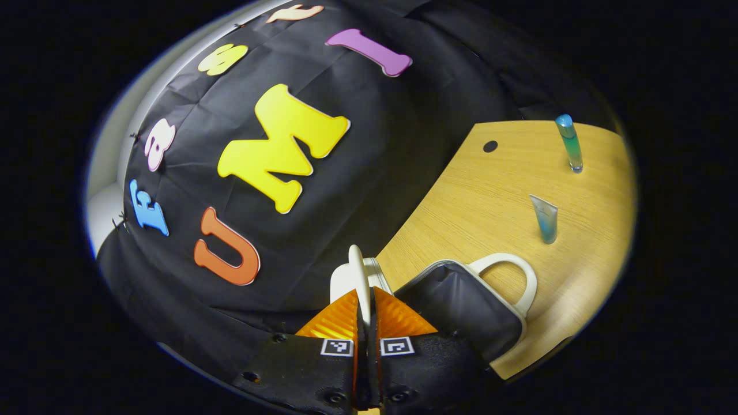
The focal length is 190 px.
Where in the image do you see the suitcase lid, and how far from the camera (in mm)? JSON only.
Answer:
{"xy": [356, 267], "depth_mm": 129}

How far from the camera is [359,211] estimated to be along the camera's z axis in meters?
0.549

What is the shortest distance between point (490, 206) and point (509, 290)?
23.0 cm

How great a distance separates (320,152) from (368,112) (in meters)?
0.192

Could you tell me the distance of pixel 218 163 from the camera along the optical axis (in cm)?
41.6

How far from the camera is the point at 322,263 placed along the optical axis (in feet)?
1.888

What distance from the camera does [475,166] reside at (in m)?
0.484

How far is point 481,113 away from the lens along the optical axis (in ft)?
1.606

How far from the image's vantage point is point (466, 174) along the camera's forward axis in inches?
19.63

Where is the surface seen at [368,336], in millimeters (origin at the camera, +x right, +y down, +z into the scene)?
(1, 76, 76)

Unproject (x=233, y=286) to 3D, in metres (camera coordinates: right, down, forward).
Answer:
(-0.535, 0.344, 0.537)

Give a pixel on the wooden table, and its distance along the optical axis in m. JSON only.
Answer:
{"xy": [479, 196], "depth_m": 0.418}

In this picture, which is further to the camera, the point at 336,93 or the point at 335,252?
the point at 335,252

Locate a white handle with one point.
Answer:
[531, 283]

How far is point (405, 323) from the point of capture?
0.084 meters

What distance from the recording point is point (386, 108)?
46.7cm

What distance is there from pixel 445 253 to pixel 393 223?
0.717 ft

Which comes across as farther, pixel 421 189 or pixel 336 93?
pixel 421 189

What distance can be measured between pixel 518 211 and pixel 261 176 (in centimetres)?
65.6
